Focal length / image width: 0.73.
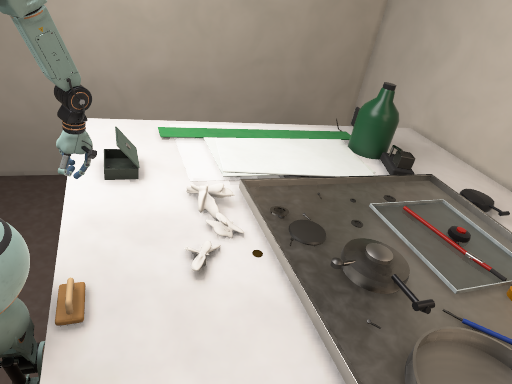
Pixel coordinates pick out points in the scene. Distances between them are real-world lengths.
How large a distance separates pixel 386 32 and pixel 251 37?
1074 mm

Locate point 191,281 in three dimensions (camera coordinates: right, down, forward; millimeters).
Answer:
(-191, 265, 1120)

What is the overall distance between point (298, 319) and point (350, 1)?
2564 millimetres

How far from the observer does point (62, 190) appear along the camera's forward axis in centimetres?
265.2

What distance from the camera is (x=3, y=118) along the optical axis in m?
2.485

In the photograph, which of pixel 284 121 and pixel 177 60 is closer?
pixel 177 60

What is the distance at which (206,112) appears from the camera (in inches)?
115.00

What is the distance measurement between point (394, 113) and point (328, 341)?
1430 mm

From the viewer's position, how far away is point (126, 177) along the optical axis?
1528mm

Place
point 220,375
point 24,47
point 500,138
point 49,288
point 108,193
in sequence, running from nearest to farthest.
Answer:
point 220,375 → point 108,193 → point 49,288 → point 500,138 → point 24,47

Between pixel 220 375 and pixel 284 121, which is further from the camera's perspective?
pixel 284 121

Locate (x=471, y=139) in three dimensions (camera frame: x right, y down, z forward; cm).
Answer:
(130.1, -31.7, 228.4)

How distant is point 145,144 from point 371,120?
3.879 feet

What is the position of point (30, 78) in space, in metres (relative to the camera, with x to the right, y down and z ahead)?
(-1.437, -0.723, 2.411)

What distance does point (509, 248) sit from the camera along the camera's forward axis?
154.5cm

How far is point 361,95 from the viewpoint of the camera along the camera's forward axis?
128.10 inches

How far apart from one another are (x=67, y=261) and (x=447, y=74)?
2414mm

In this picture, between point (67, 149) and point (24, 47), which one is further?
point (24, 47)

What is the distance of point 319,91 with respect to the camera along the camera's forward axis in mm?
3145

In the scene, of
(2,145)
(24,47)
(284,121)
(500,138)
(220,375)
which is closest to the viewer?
(220,375)

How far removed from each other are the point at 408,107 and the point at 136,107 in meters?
1.970

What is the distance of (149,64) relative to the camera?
259.8cm

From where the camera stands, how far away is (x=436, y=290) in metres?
1.249
